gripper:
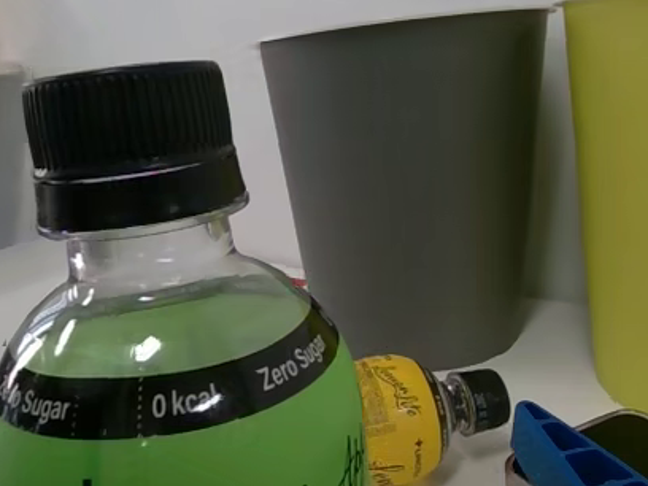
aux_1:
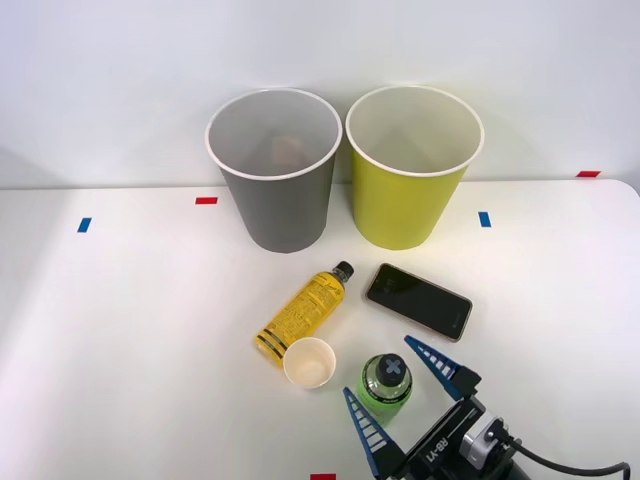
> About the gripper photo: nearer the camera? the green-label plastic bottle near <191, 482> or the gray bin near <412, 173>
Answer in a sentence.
Looking at the green-label plastic bottle near <191, 482> and the gray bin near <412, 173>, the camera sits closer to the green-label plastic bottle.
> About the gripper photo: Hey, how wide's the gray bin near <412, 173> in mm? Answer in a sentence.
The gray bin near <412, 173> has a width of 168 millimeters.
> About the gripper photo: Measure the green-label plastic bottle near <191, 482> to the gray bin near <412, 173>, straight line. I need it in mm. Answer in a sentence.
The segment joining the green-label plastic bottle near <191, 482> and the gray bin near <412, 173> has a length of 309 millimeters.
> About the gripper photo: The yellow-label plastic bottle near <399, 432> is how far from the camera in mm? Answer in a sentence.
Relative to the camera, the yellow-label plastic bottle near <399, 432> sits at a depth of 289 millimeters.
